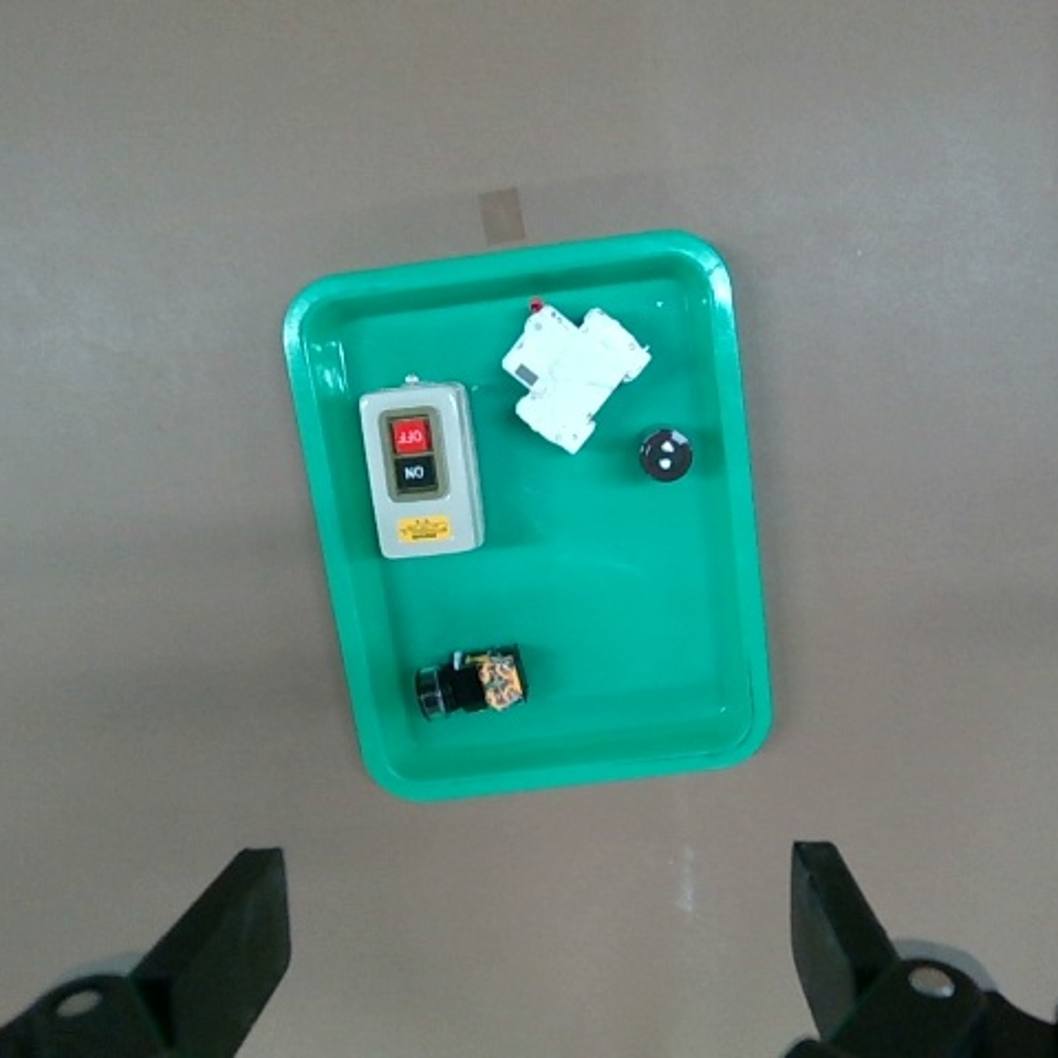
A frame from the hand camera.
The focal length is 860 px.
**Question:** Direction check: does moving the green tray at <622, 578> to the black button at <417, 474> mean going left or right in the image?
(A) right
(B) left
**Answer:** (B) left

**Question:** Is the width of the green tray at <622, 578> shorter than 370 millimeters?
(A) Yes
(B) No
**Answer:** (A) Yes

